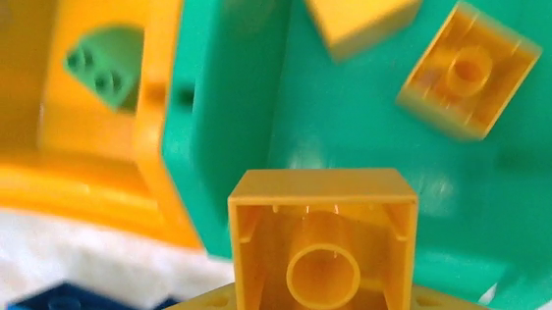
Question: To bring the green bin near x=551, y=173 to the yellow-orange brick near x=322, y=212, is the motion to the right or to the left in the image?
Answer: left

Question: Moving the gripper 1 cm ahead, are its fingertips carried past the green bin near x=551, y=173?
Answer: no

Question: So the gripper's too close to the yellow-orange brick near x=322, y=212 — which way should it move in the image, up or down?
Answer: down

Question: Tell me whether the green bin near x=551, y=173 has to head closer to the camera or farther from the camera to reach the yellow-orange brick near x=322, y=212.
Answer: closer

